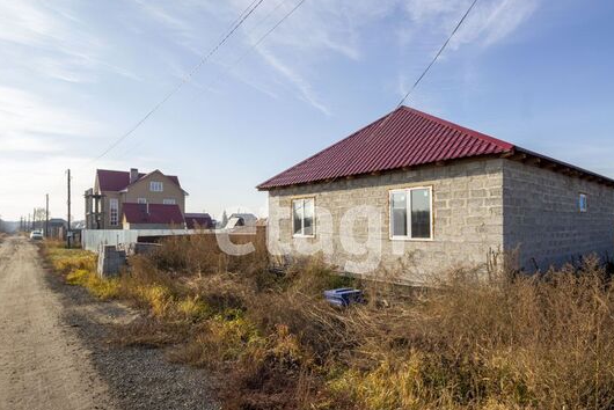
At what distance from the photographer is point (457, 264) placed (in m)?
8.39

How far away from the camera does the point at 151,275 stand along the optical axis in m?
10.4

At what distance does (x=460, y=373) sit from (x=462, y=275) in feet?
8.01

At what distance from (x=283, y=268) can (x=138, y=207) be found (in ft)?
112

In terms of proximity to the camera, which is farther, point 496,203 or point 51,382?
point 496,203

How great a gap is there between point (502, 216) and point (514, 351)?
4.70 meters

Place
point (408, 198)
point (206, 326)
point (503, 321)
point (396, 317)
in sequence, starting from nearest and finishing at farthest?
point (503, 321)
point (396, 317)
point (206, 326)
point (408, 198)

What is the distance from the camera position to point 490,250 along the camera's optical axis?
312 inches

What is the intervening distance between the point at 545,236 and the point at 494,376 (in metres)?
6.68

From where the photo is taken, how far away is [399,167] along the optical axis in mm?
9633

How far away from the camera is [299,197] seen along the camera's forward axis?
13.1 meters

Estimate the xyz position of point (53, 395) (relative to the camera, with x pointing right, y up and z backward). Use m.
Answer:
(-2.86, -2.16, -4.17)

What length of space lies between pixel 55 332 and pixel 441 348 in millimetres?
6752

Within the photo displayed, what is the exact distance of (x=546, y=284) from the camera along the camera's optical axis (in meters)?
4.62

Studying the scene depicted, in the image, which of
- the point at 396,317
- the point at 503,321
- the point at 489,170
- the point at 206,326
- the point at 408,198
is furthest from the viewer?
the point at 408,198

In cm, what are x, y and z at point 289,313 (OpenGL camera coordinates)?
(-30, -183, -623)

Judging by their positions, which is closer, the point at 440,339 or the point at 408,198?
the point at 440,339

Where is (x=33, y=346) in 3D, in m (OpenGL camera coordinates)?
(-4.44, -2.31, -6.01)

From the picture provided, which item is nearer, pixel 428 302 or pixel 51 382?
pixel 51 382

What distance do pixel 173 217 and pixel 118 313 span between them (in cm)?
3544

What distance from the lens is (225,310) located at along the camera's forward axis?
7.66 m

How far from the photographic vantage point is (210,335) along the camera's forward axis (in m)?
6.09

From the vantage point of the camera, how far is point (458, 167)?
869 centimetres
